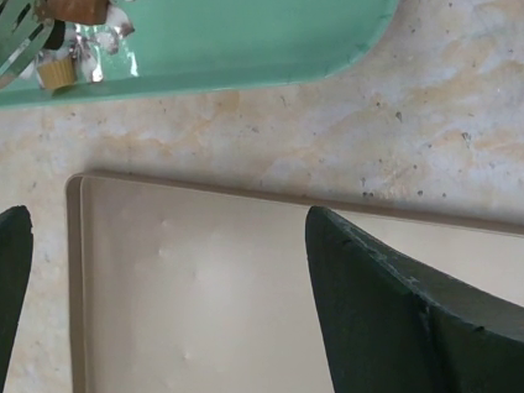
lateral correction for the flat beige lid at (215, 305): right
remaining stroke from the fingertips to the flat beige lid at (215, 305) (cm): 4.7
